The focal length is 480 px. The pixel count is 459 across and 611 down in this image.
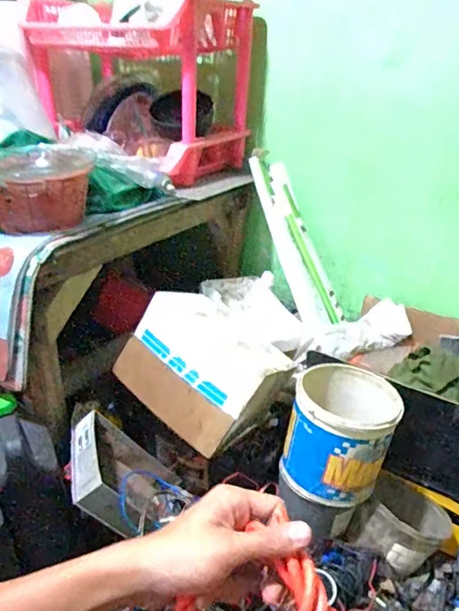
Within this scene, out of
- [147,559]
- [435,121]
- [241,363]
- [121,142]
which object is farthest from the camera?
[121,142]

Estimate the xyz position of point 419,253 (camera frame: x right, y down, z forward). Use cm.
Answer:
(45.1, -12.2, 117.6)

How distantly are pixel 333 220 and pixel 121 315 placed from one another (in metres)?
0.595

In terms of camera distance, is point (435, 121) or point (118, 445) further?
point (435, 121)

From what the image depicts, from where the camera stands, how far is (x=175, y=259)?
1109 mm

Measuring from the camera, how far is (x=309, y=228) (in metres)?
1.278

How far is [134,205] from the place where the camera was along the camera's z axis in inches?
37.67

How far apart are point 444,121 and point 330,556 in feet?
2.954

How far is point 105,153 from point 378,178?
63.9 cm

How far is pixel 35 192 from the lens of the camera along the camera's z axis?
742mm

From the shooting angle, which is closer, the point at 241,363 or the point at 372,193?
the point at 241,363

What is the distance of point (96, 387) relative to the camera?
0.967 m

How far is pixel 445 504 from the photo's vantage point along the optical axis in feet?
2.982

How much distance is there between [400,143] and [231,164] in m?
0.388

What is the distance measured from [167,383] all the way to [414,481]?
520 millimetres

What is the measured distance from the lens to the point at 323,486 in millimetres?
829

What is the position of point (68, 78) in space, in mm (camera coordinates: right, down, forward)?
(-405, -565, 1223)

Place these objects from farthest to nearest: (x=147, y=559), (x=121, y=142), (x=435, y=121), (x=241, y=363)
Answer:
1. (x=121, y=142)
2. (x=435, y=121)
3. (x=241, y=363)
4. (x=147, y=559)

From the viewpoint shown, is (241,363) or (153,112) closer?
(241,363)

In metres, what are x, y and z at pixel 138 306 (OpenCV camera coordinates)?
(-0.195, 0.003, 1.022)

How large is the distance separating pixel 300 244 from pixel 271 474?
54.6cm

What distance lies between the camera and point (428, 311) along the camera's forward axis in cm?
120.6
